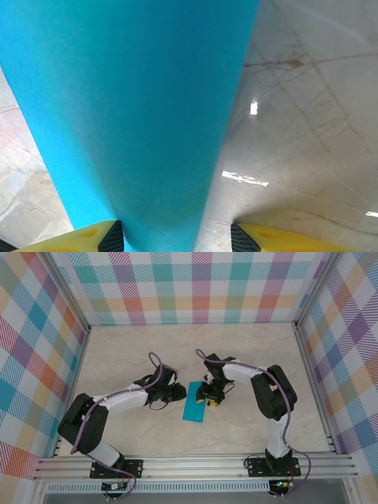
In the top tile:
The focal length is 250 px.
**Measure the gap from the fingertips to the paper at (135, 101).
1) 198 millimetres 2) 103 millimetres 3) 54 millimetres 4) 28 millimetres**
3

